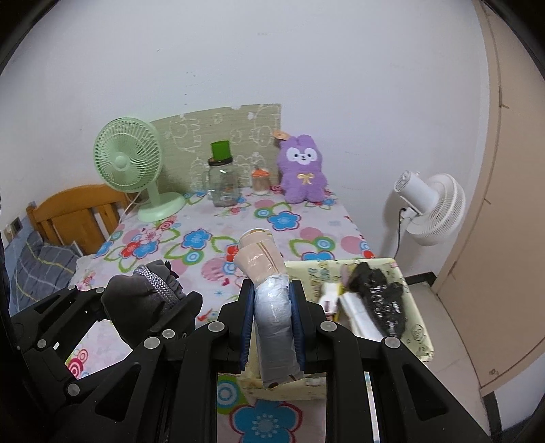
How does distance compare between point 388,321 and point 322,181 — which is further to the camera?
point 322,181

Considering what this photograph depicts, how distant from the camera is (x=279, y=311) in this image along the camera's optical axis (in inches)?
4.03

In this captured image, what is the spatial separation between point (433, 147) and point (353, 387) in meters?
0.972

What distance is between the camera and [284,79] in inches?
20.38

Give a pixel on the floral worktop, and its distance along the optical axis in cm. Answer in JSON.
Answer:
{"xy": [211, 239], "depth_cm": 47.7}

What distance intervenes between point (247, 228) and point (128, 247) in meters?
0.328

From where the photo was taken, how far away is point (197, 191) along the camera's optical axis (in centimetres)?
71.8

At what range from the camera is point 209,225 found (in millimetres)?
527

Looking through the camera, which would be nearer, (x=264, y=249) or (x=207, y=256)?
(x=264, y=249)

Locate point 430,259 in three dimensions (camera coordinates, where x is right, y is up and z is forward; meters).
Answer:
(0.990, -0.158, 1.024)

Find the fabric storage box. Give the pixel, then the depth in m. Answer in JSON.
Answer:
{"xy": [419, 341], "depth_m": 0.162}

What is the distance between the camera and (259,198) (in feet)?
2.108

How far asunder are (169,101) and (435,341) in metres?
1.681

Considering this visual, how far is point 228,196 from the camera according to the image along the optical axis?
1.921 feet

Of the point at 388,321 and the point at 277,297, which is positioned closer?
the point at 277,297

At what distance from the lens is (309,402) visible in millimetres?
193

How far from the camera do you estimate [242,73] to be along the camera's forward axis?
0.499 metres

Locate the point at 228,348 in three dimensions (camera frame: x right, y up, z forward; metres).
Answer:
(-0.016, -0.044, 0.070)

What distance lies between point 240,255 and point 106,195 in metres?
0.841
